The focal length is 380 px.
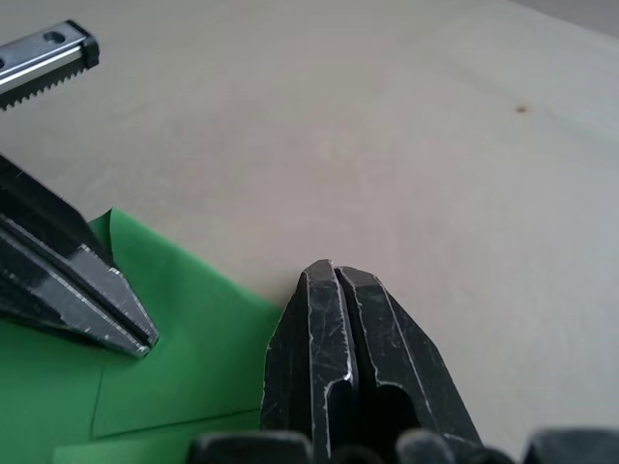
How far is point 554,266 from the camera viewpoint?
10.9 cm

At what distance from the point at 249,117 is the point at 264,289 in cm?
7.8

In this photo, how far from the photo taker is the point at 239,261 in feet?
0.359

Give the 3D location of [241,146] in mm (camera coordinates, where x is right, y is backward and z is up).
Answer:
(-26, -141, 31)

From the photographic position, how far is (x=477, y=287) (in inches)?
4.17

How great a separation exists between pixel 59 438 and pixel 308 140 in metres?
0.114

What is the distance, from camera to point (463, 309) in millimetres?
102

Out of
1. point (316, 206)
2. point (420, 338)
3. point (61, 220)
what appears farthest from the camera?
point (316, 206)

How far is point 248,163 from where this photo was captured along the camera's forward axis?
5.36 inches

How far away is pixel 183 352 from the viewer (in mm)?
95

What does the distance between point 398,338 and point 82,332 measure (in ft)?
0.236

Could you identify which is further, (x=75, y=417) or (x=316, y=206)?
(x=316, y=206)

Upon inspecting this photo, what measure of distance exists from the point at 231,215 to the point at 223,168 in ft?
0.072

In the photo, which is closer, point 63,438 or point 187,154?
point 63,438

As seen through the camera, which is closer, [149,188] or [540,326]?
[540,326]

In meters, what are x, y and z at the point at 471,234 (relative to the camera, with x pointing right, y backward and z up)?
(0.050, -0.117, -0.002)

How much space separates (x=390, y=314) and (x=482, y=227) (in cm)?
6.4

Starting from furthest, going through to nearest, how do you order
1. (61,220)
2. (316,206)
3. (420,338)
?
1. (316,206)
2. (61,220)
3. (420,338)

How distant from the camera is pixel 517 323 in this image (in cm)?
9.9

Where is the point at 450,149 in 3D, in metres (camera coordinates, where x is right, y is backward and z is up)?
(0.052, -0.140, 0.029)

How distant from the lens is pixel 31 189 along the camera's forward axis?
0.310 ft

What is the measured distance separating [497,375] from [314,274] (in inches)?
2.06

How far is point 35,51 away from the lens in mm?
107
